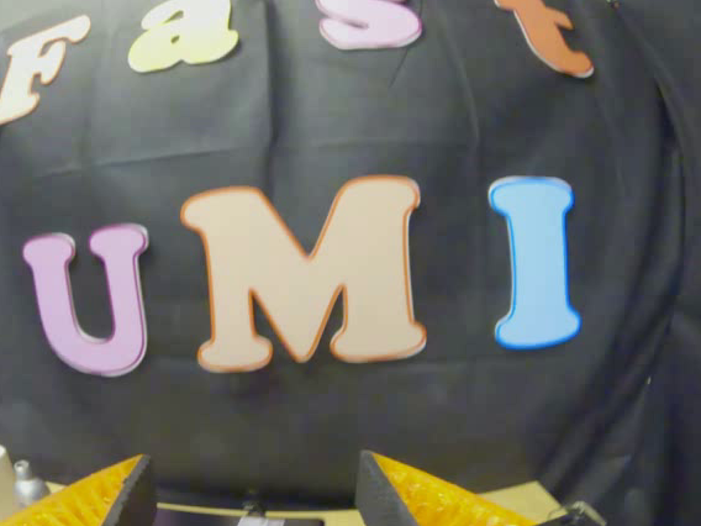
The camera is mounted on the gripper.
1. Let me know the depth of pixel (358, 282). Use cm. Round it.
Its depth is about 62 centimeters.
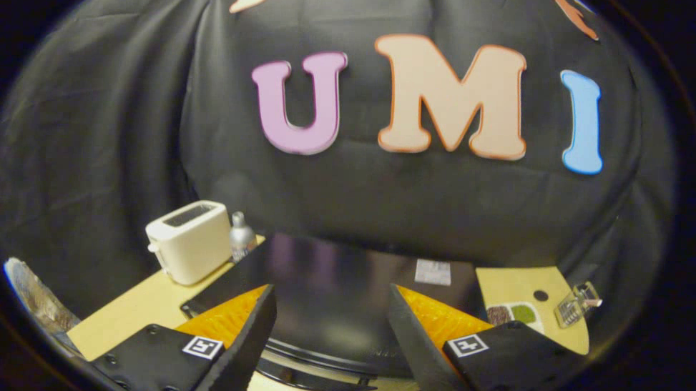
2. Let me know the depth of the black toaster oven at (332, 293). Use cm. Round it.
Its depth is about 25 centimeters.
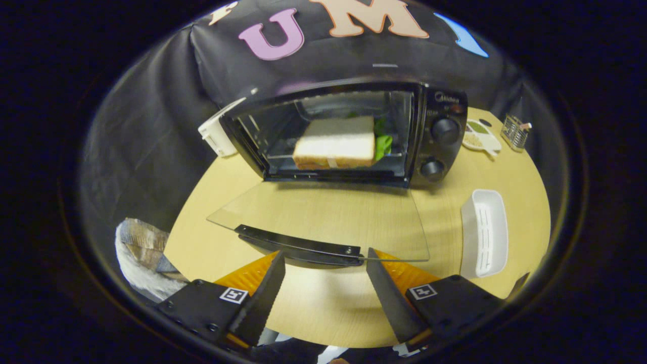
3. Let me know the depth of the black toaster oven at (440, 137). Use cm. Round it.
Its depth is about 14 centimeters.
